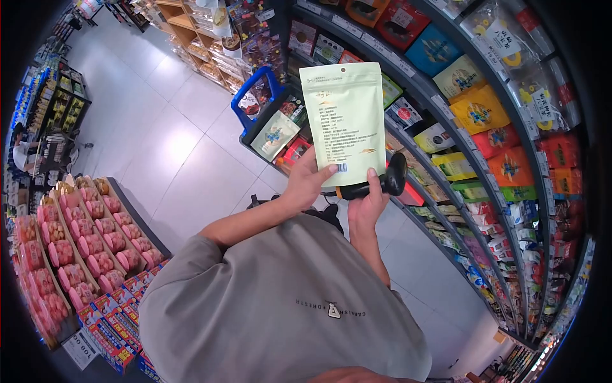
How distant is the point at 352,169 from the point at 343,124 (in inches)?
3.45

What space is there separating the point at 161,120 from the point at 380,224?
85.48 inches

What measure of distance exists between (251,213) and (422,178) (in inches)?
40.14

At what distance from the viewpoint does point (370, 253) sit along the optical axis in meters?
0.397

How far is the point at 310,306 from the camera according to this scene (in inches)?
8.61

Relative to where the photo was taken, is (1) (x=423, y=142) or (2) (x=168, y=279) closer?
(2) (x=168, y=279)

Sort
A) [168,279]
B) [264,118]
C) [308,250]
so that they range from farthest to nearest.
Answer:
[264,118] > [308,250] > [168,279]

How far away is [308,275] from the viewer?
0.272 m

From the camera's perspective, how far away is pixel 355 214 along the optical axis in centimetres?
38.7

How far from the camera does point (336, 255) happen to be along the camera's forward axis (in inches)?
13.62

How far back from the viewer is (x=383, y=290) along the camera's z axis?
29.7 centimetres

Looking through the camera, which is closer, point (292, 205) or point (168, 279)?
point (168, 279)

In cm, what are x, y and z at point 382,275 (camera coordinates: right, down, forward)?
(19.9, 20.1, 41.4)

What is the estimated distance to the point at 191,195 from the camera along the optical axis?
1.386m

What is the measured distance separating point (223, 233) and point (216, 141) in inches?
48.94

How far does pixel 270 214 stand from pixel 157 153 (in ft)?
5.164

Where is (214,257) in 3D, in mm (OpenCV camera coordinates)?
(-144, 109, 292)

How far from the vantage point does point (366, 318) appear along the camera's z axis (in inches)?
8.63

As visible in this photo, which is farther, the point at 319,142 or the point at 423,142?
the point at 423,142

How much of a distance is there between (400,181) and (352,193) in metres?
0.104

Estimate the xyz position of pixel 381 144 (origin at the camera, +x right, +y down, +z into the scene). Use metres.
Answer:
(0.157, -0.093, 0.351)

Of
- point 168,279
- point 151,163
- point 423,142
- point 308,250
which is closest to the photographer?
point 168,279

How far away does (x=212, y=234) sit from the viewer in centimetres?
37.3
